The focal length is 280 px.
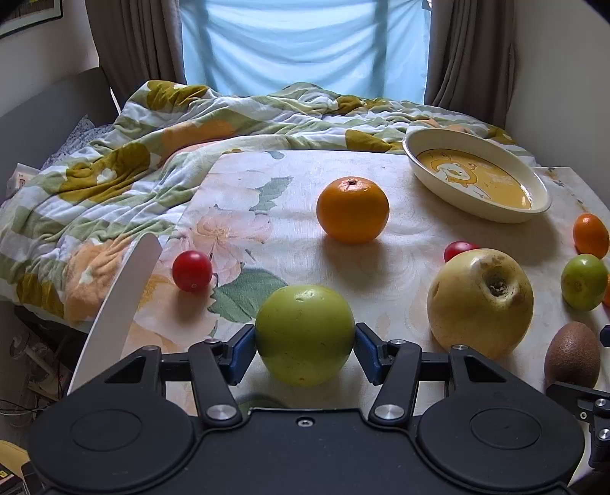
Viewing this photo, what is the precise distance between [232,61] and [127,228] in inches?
46.39

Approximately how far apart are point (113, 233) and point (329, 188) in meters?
0.585

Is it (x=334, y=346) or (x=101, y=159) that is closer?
(x=334, y=346)

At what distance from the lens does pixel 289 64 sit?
121.0 cm

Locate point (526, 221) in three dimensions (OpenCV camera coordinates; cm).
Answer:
(25.5, -5.1, 25.2)

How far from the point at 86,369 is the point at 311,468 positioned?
152 mm

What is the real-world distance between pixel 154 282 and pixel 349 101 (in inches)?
43.78

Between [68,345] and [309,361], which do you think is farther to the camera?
[68,345]

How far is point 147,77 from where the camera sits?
3.352 feet

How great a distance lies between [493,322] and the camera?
0.410 ft

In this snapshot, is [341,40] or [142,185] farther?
[341,40]

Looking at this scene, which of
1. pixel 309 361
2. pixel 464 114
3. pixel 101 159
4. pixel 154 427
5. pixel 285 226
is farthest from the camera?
pixel 464 114

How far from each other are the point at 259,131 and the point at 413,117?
558 mm

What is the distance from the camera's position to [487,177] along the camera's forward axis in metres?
0.303

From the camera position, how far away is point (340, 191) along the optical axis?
0.207 metres

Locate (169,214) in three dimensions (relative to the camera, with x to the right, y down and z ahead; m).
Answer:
(-0.307, -0.115, 0.580)

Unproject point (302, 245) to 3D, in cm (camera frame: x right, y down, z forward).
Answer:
(-0.2, -1.6, 23.2)

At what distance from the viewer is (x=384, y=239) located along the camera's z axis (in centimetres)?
23.4

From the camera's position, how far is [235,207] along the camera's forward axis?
0.891ft

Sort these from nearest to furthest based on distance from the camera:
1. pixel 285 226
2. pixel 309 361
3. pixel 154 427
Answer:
pixel 154 427 < pixel 309 361 < pixel 285 226

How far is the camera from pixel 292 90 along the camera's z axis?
1.098 m

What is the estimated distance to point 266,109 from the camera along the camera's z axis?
81.9cm

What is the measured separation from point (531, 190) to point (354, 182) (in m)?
0.260
